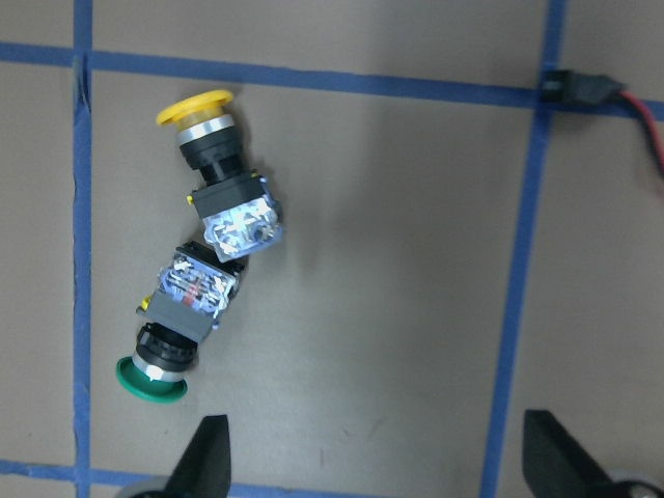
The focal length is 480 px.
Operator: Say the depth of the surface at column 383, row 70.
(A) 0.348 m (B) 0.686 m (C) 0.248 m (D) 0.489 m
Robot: (C) 0.248 m
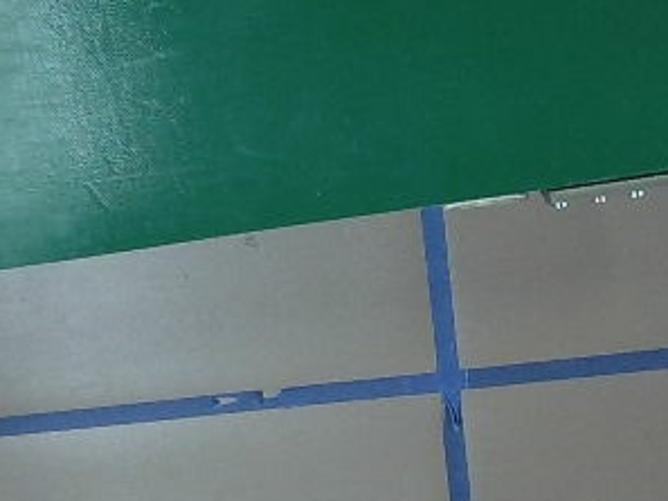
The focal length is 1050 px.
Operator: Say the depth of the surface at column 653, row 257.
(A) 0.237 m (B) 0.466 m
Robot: (B) 0.466 m
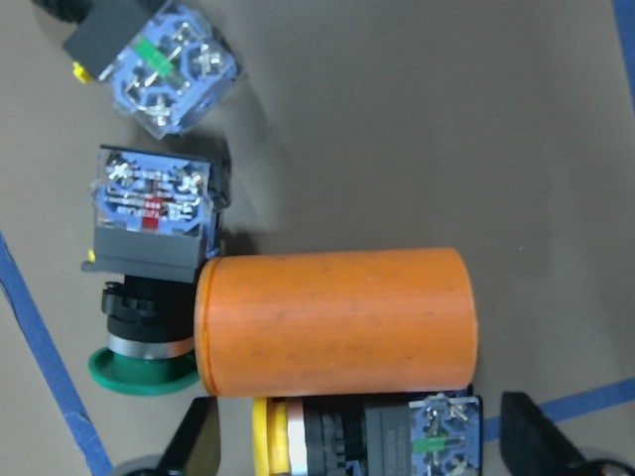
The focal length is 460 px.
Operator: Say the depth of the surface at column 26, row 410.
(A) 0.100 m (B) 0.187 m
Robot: (B) 0.187 m
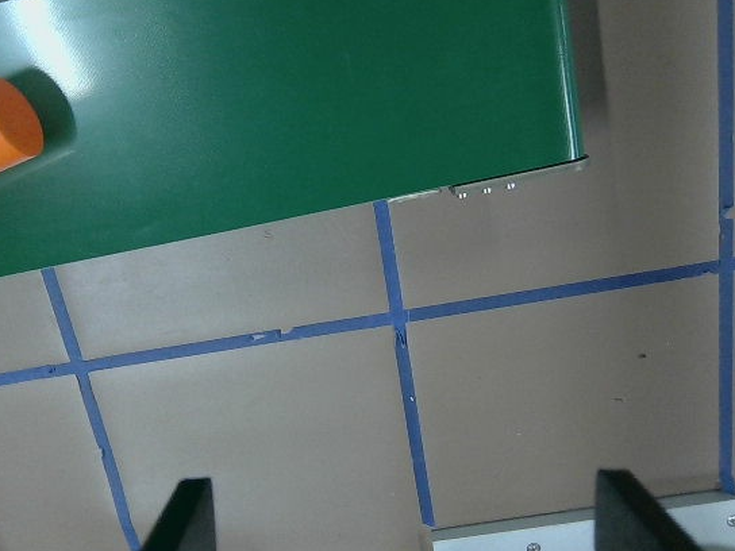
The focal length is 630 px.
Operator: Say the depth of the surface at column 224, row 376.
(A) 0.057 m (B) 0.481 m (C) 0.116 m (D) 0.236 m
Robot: (B) 0.481 m
